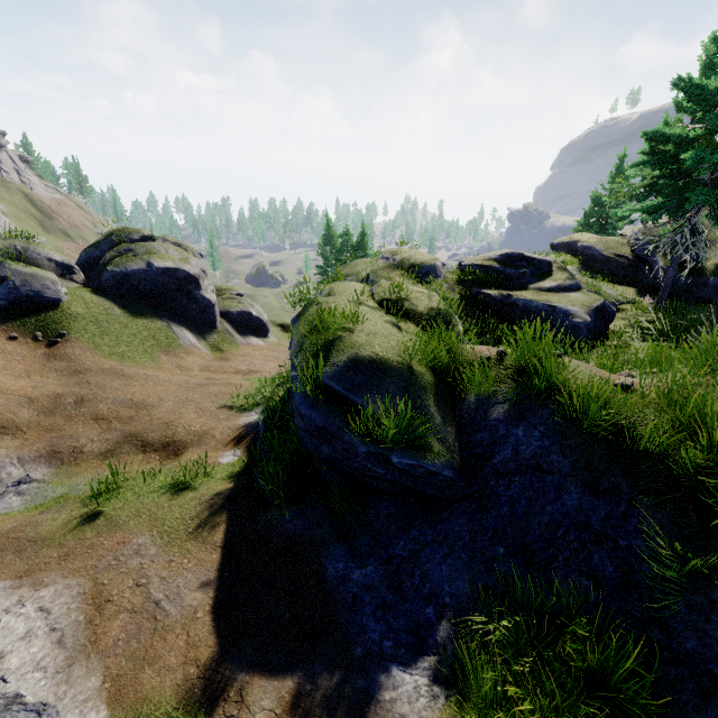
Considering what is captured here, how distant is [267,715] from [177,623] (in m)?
1.74

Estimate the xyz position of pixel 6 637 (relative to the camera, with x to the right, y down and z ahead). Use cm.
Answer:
(-458, 362, 466)

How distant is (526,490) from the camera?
5.12 metres

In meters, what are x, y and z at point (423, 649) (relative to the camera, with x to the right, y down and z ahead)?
(0.84, 3.77, 4.66)

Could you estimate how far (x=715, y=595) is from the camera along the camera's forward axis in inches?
145

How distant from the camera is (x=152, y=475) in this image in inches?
319

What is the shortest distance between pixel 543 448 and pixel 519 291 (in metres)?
9.95

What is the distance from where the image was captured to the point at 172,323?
19078mm

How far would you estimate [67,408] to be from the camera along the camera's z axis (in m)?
11.1

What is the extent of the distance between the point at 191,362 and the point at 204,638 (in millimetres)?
15143

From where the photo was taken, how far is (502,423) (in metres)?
5.68

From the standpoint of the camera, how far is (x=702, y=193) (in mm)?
12742

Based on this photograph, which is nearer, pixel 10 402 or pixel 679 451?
pixel 679 451

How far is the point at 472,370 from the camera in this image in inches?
254

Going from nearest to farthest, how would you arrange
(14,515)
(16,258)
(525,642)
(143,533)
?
(525,642) → (143,533) → (14,515) → (16,258)

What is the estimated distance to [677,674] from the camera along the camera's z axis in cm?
360

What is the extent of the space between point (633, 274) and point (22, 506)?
30.8m

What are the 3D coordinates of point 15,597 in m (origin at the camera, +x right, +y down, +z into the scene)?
(-4.95, 3.43, 5.16)

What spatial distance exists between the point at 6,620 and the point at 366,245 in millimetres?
43834

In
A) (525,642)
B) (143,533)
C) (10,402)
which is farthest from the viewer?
(10,402)

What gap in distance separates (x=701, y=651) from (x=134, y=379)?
1553 centimetres

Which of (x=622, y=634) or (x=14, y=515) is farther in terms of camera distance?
(x=14, y=515)

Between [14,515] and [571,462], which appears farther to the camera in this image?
[14,515]
